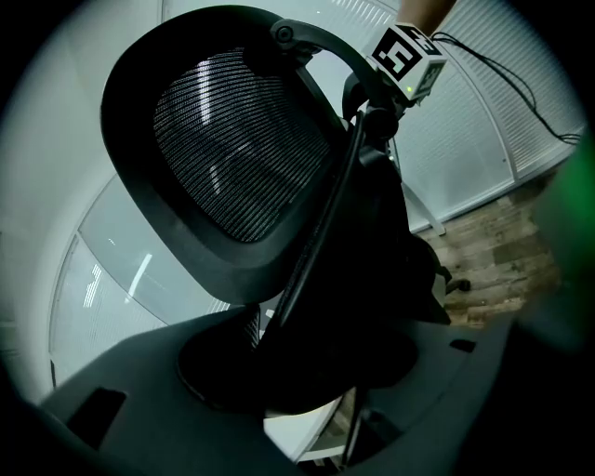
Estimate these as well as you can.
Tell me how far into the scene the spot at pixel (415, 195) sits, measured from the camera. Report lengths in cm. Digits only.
68.9
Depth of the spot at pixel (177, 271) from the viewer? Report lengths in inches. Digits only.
25.0
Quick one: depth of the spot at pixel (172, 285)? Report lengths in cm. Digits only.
60.3
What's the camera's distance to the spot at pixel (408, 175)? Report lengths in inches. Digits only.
24.9
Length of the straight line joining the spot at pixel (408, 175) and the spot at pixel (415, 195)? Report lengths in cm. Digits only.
14.3
